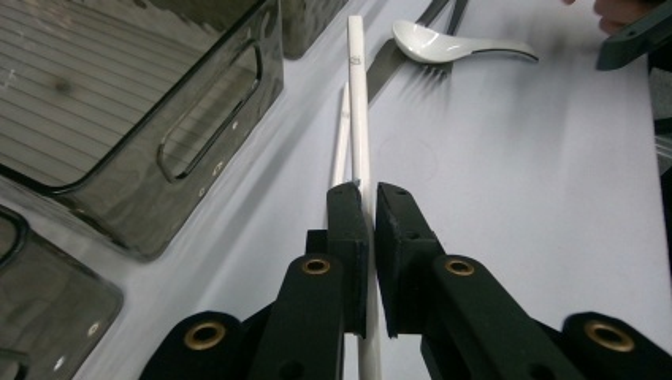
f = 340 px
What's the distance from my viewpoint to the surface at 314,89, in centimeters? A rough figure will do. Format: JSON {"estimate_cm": 25}
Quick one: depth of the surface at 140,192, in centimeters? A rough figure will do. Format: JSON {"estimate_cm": 14}
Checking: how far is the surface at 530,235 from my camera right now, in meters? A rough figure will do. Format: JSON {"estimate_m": 0.20}
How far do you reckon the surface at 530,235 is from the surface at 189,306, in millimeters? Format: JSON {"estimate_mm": 193}
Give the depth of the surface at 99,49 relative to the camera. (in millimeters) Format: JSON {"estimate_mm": 248}
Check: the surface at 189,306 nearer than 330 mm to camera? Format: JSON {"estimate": true}
